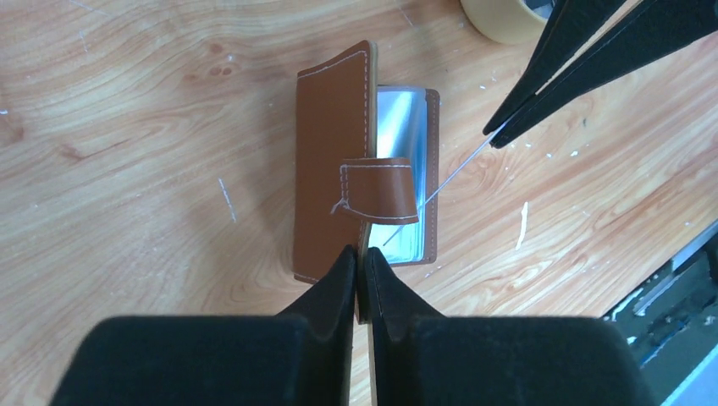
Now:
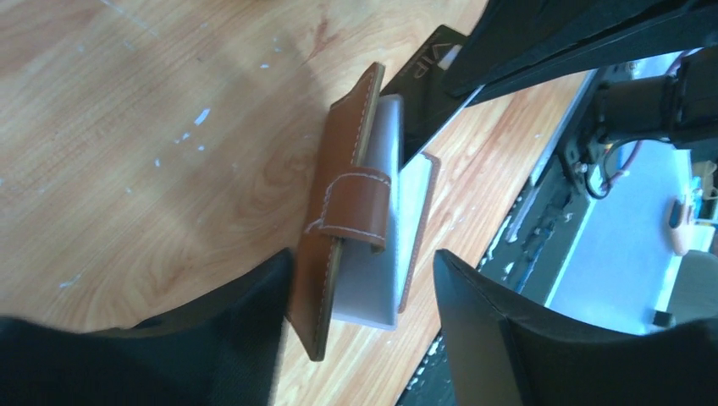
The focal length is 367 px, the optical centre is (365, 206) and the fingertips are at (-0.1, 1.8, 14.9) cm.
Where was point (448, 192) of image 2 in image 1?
[587, 237]
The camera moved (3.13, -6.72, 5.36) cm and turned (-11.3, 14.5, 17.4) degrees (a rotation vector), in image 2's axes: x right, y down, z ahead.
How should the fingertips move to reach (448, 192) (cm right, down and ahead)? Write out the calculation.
In image 1: (587, 237)
Lens distortion: small
Corrected for the turn = (587, 237) rotated by (11.3, -14.5, -17.4) degrees = (467, 117)
Disparity in y = 117 − 192 = -75 px
Pixels from centre = 117 − 206 = -89 px
Depth = (focal length × move down − pixels from centre × move ahead) ÷ disparity = (367 × (-6.72) − (-89) × 5.36) ÷ (-75) = (-2466.24 − (-477.04)) ÷ (-75) = -1989.2 ÷ (-75) = 26.5 cm
Right of the camera = (x − centre x) × depth ÷ focal length = (448 − 365) × 26.5 ÷ 367 = 6.0 cm
Down from the camera = (y − centre y) × depth ÷ focal length = (192 − 206) × 26.5 ÷ 367 = -1.0 cm
Offset = (right, down, depth) − fingertips = (6.0, -1.0, 26.5) − (-0.1, 1.8, 14.9) = (6.1, -2.8, 11.6) cm
Would the fingertips close on that exact spot? no
